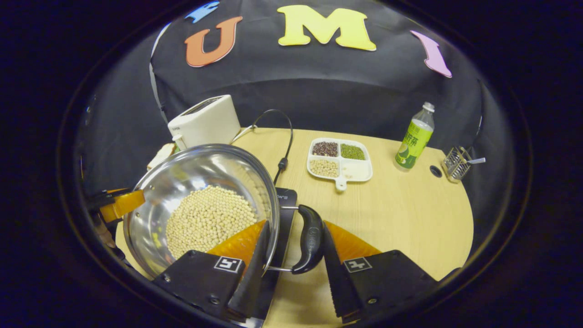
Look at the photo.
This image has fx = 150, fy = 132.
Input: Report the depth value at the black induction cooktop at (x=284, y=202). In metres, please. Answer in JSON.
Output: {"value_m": 0.219}
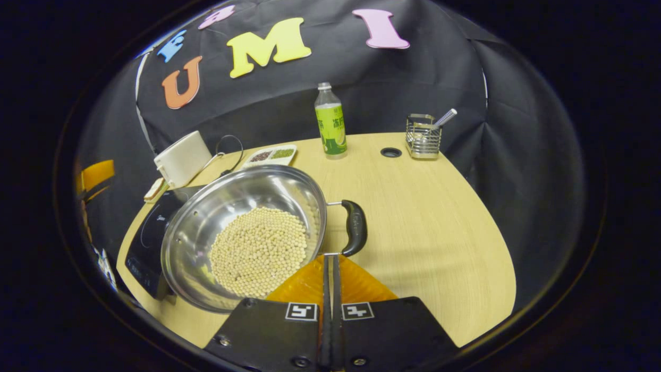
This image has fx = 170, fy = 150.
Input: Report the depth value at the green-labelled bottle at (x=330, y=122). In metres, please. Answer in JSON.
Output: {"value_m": 0.363}
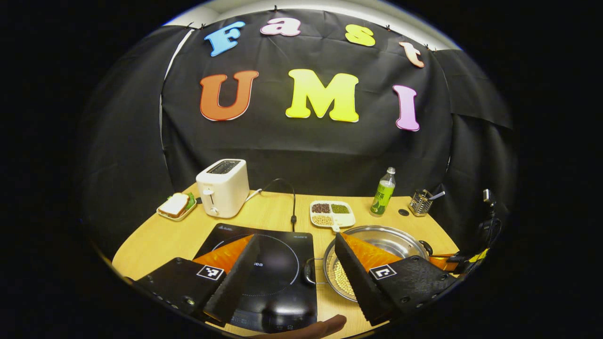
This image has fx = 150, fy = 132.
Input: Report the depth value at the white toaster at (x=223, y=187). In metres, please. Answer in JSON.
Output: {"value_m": 0.379}
